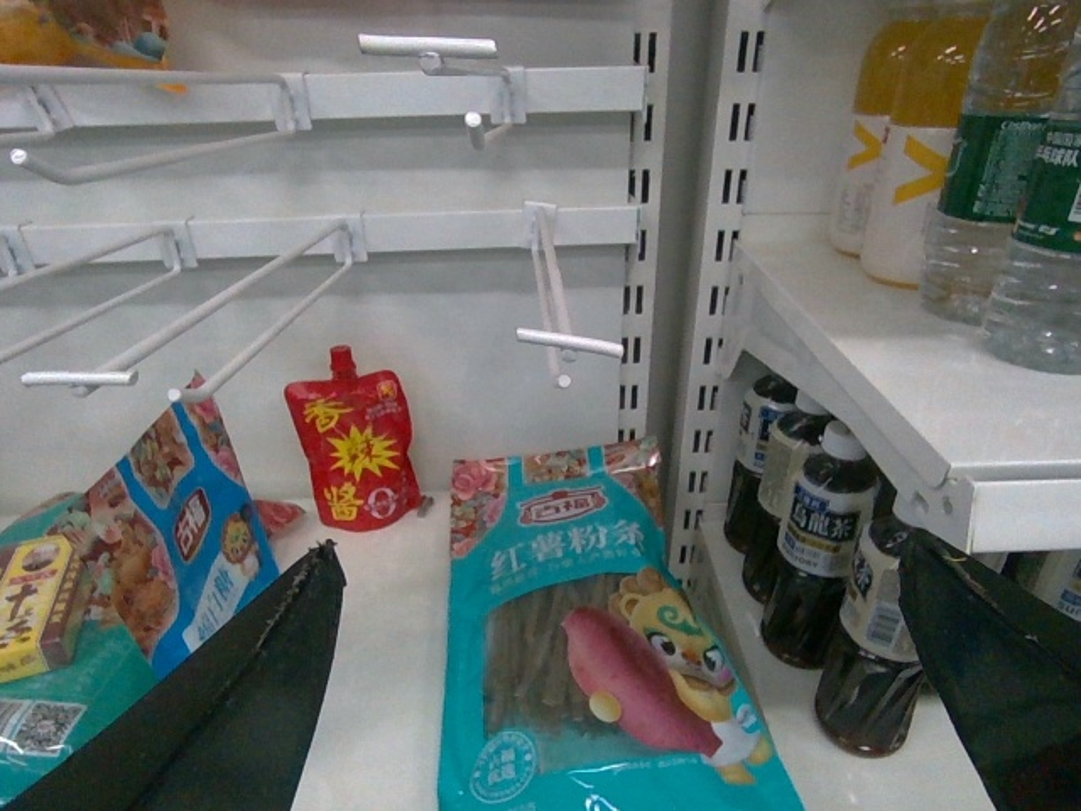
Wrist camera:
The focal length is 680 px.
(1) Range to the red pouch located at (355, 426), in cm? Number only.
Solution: 58.3
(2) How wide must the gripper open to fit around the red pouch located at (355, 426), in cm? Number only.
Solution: 9.4
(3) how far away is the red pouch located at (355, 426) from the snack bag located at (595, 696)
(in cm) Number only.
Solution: 30.9
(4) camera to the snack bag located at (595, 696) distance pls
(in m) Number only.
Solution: 0.411
